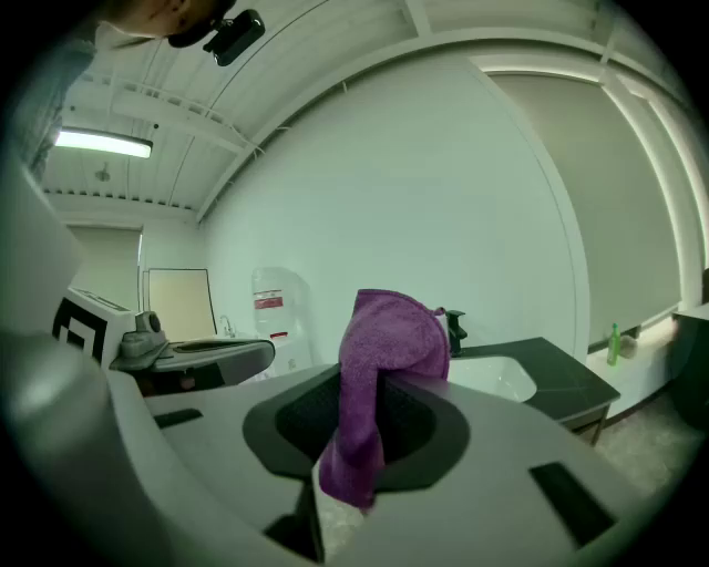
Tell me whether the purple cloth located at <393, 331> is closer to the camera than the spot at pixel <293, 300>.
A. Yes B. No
A
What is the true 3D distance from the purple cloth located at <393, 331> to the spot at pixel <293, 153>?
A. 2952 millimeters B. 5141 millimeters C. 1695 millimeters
C
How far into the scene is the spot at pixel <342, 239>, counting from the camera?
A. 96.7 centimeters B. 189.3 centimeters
A
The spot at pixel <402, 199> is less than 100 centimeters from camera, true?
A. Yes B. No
A
